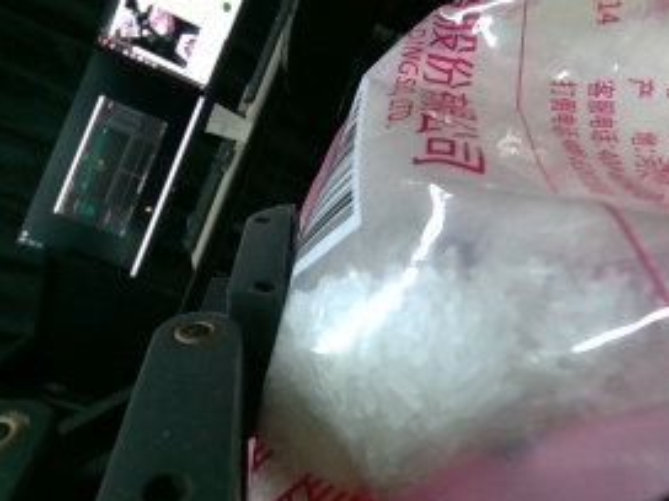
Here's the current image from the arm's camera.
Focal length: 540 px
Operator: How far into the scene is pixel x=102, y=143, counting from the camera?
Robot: About 1628 millimetres.
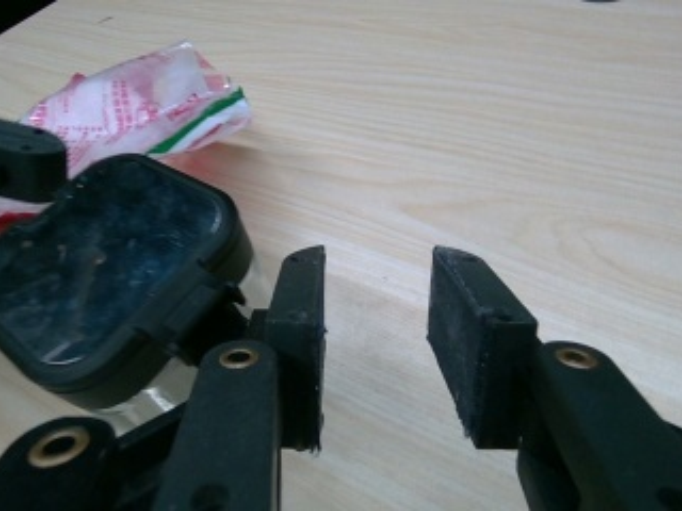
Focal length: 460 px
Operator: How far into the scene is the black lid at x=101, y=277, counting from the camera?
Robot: About 138 millimetres.
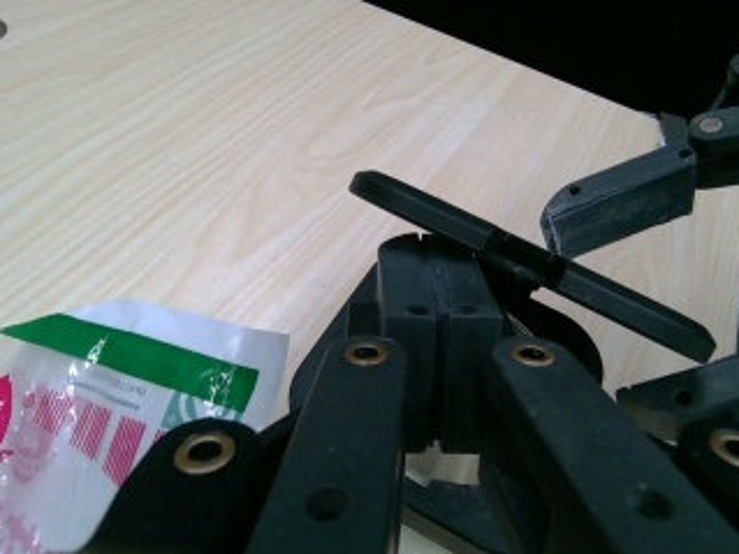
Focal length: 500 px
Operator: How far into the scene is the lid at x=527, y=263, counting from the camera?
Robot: About 119 millimetres.
